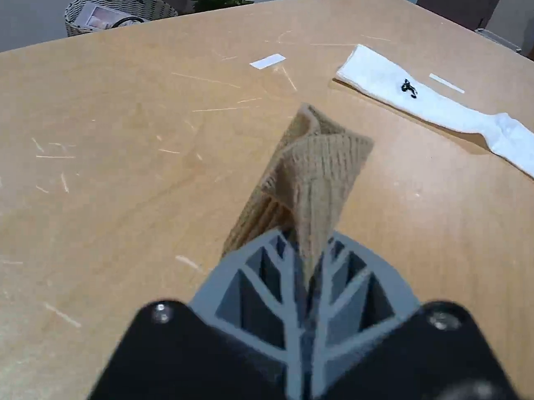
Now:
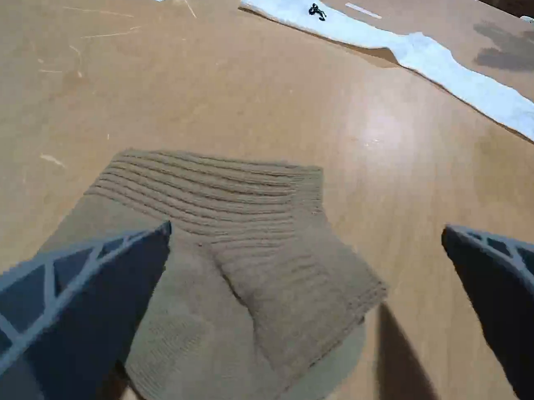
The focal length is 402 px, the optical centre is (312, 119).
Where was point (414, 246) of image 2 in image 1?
[530, 370]
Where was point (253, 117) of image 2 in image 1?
[366, 215]
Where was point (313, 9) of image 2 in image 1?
[405, 85]
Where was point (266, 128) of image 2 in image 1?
[380, 228]
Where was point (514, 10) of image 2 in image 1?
out of view
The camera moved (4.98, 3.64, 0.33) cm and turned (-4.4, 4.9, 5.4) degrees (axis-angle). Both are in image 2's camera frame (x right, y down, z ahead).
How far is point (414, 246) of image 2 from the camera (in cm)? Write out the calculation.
Match in image 1: (530, 370)
Lens distortion: too large to triangulate
Estimated depth ≈ 18.4 cm
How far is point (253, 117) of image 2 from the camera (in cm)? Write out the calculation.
Match in image 1: (366, 215)
Lens distortion: small
Corrected for the turn = (366, 215) rotated by (4.4, -4.9, -5.4) degrees = (338, 178)
Disparity in x = 338 - 253 = 85 px
Pixels from centre = 338 - 312 = 26 px
Depth = (focal length * move right - pixels from centre * move ahead) / disparity = (402 * 4.98 - 26 * 0.33) / 85 = (2001.96 - 8.58) / 85 = 1993.38 / 85 = 23.5 cm
